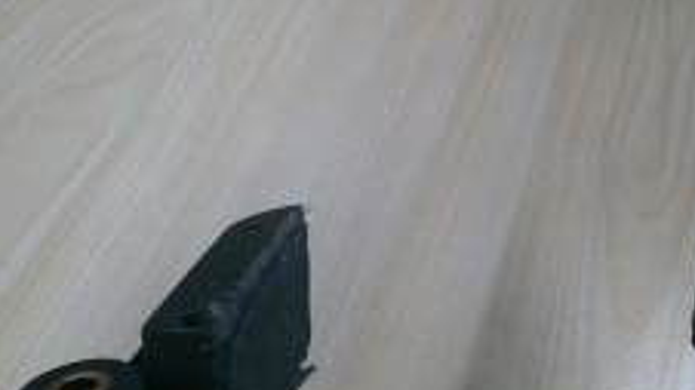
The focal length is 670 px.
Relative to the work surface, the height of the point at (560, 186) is zero inches.
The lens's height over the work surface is six inches.
